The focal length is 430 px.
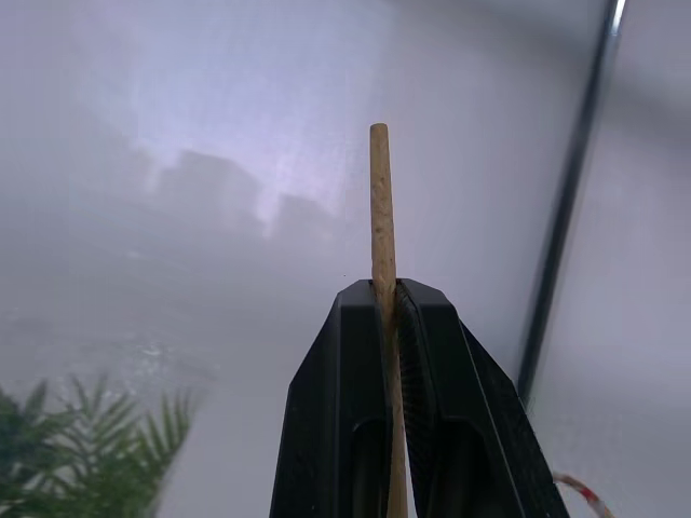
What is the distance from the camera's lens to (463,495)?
64 mm

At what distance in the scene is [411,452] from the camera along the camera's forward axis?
0.242ft

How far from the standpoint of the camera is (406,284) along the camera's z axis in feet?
0.298

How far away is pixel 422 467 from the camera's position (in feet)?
0.223

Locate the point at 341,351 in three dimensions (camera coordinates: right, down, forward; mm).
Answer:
(-1, 15, 70)

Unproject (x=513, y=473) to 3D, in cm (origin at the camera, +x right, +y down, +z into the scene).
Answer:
(2.3, 2.9, 5.7)

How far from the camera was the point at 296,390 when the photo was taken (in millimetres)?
68

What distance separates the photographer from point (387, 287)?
9.3 centimetres

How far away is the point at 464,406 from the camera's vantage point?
63 millimetres

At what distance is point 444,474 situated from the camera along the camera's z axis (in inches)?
2.54

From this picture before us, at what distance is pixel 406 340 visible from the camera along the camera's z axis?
3.18 inches

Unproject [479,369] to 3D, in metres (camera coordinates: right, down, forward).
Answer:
(0.022, 0.018, 0.069)
